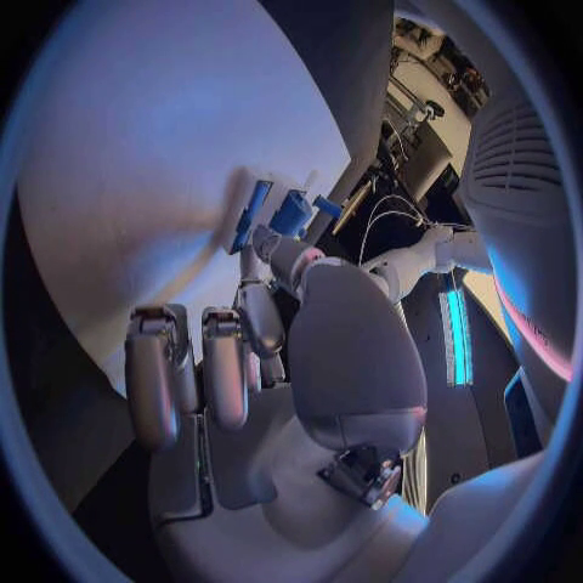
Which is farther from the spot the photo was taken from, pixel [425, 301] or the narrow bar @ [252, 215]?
pixel [425, 301]

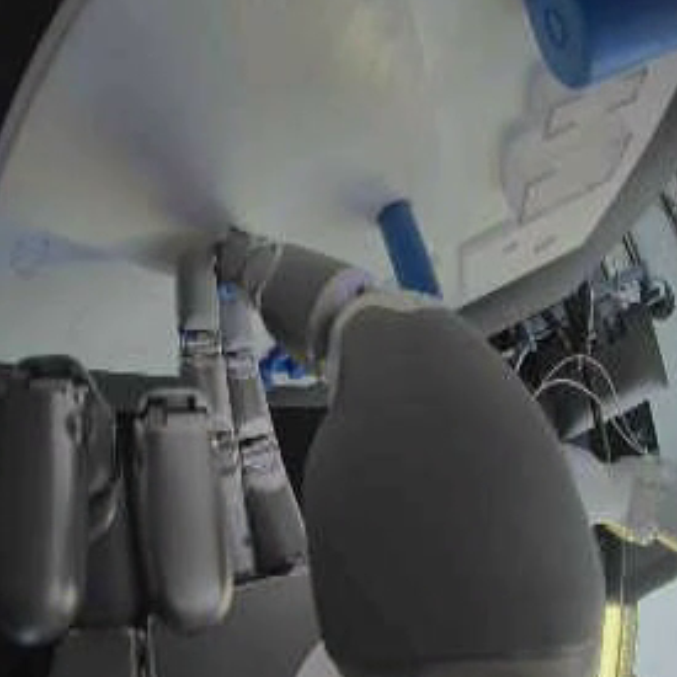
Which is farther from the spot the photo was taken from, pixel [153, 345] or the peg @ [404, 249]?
pixel [153, 345]

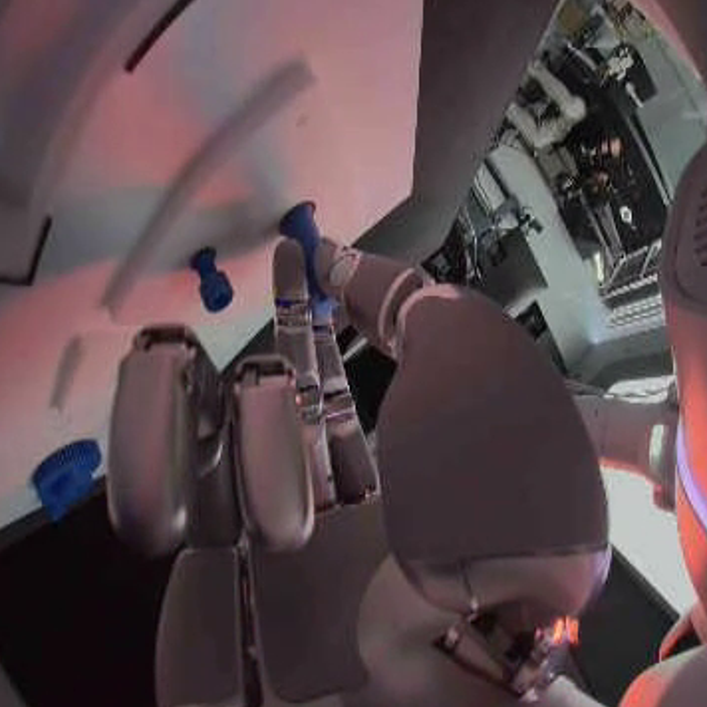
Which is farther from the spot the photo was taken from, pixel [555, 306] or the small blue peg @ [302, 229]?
pixel [555, 306]

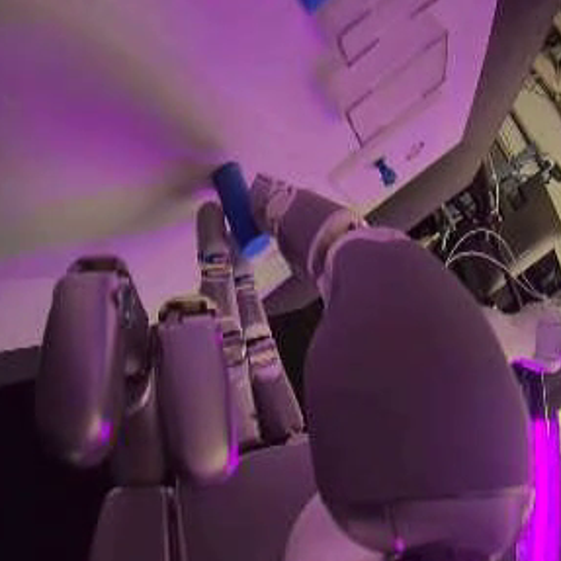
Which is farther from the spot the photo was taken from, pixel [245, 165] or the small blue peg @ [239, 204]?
pixel [245, 165]

